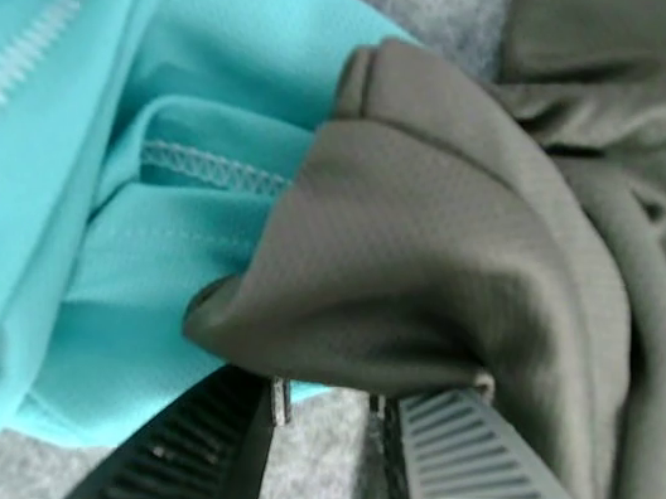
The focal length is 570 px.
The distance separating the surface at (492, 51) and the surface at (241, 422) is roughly 89 millimeters.
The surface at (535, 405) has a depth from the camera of 103 millimeters.
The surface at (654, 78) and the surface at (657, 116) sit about 8 millimeters from each other.
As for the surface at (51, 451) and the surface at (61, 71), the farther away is the surface at (51, 451).
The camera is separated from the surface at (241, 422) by 100 millimeters.
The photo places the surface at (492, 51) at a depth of 120 millimeters.
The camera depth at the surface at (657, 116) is 121 millimeters.
